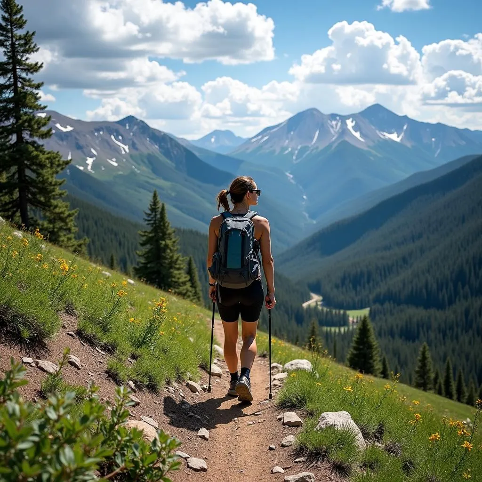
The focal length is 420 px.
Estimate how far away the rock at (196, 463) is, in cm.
498.4
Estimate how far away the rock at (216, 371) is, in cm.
906.2
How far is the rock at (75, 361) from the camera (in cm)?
560.2
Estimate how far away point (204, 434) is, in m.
5.879
